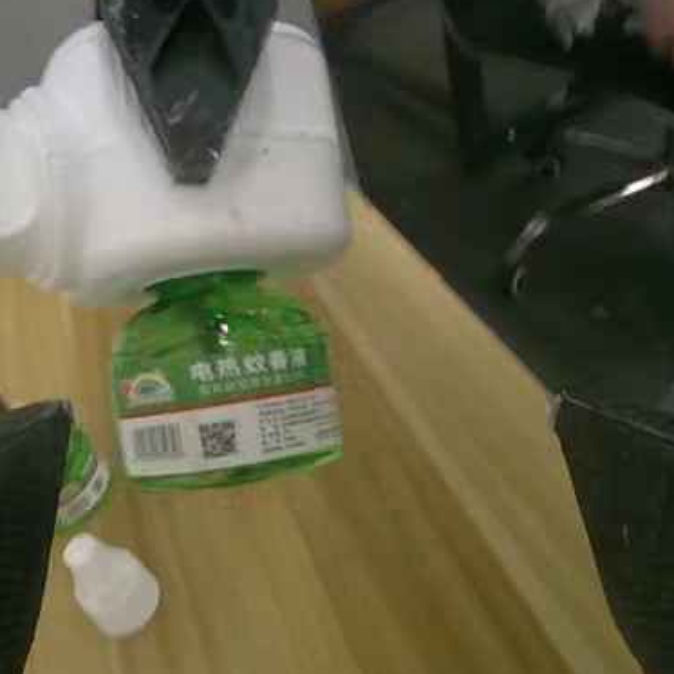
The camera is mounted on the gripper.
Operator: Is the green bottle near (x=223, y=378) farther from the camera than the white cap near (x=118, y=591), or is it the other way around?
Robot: It's the white cap.
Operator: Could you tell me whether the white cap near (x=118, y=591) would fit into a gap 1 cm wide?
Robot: nope
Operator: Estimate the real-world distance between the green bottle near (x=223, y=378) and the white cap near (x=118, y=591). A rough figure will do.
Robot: Close to 15 cm.
